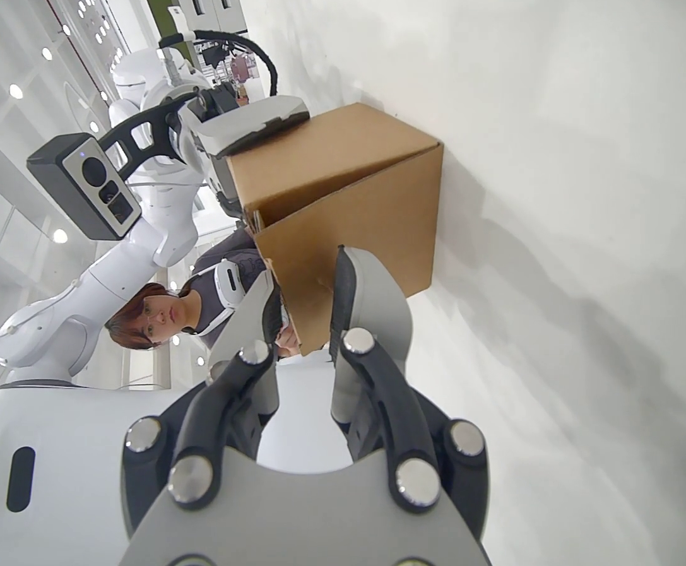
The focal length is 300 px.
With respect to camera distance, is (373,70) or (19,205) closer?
(373,70)

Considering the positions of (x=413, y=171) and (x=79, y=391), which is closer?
(x=413, y=171)

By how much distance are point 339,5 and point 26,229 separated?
19.157ft

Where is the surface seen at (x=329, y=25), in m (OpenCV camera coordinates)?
(-0.008, -0.151, 0.163)

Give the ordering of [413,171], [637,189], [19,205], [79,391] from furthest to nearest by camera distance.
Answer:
[19,205] → [79,391] → [413,171] → [637,189]

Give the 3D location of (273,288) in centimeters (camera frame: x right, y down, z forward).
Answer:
(-2.7, 0.2, 11.4)

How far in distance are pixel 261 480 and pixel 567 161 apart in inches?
3.71

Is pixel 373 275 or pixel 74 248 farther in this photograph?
pixel 74 248

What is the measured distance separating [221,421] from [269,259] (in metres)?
0.06

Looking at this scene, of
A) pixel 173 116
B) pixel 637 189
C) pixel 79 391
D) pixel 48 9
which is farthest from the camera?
pixel 48 9

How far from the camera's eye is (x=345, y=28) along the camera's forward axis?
0.15 meters

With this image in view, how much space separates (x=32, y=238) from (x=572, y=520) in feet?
19.56

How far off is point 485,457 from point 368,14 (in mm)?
165

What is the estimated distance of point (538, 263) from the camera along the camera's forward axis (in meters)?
0.09

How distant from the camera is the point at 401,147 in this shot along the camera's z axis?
0.376 feet

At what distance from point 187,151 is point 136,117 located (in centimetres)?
4.9

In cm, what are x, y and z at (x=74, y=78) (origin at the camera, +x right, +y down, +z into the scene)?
(-502.5, -383.7, 476.8)

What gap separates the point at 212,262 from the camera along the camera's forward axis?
0.97m

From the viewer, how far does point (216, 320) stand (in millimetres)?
916

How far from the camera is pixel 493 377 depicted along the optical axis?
0.14 meters

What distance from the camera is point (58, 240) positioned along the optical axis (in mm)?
4201

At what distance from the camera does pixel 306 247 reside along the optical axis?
11.6 cm

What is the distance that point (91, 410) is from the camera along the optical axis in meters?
0.37
